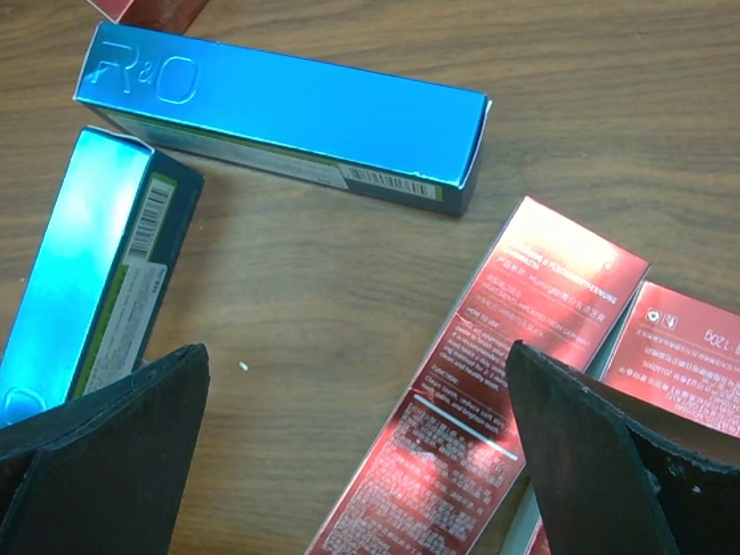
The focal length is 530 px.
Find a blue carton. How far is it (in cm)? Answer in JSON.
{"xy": [366, 132], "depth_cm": 21.5}
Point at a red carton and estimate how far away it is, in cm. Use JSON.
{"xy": [553, 285], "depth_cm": 20.6}
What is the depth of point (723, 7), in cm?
23.5
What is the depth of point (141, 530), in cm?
10.6
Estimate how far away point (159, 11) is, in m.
0.263
